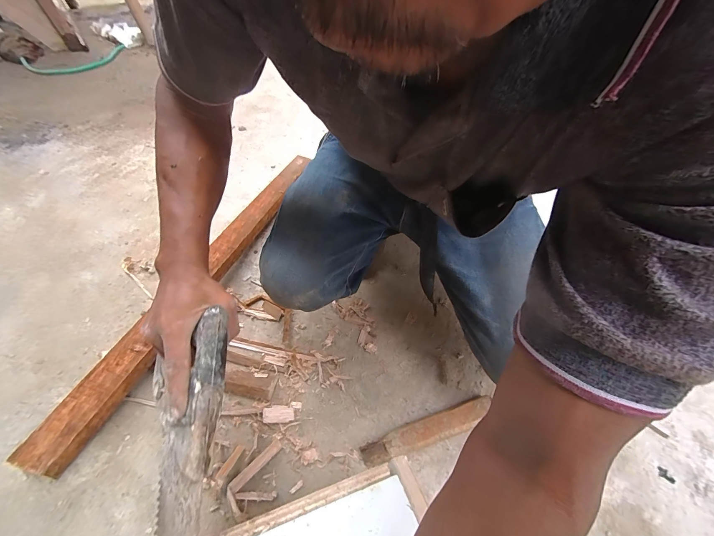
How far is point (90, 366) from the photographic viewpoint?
517 mm

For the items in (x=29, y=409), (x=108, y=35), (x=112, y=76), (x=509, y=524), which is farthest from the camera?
(x=108, y=35)

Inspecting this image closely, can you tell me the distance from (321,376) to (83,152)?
1150 millimetres

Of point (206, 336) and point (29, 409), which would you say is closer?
point (206, 336)

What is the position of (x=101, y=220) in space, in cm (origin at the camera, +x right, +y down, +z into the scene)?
(-67.0, -12.3, 78.9)

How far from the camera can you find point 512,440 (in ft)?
0.614

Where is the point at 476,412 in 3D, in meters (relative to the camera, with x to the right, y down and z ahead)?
(0.190, 0.229, 0.478)

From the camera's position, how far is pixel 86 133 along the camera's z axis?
1105 millimetres

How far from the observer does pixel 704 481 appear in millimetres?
435

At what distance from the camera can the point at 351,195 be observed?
423mm

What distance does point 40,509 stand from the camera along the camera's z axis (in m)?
0.371

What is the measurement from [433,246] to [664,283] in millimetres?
306

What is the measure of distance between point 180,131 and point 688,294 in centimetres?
43.3

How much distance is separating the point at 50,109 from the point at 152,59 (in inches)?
25.83

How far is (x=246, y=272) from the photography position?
69.4 cm

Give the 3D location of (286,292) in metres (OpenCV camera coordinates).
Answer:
(-0.088, 0.031, 0.380)

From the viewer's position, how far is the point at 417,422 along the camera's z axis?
47.9 cm

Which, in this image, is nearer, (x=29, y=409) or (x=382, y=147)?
(x=382, y=147)

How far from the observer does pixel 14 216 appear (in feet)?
2.457

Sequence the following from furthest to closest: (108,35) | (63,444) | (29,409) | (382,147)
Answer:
1. (108,35)
2. (29,409)
3. (63,444)
4. (382,147)

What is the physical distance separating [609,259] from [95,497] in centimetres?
60.4

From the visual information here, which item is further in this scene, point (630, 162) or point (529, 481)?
point (529, 481)

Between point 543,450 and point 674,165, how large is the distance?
6.09 inches
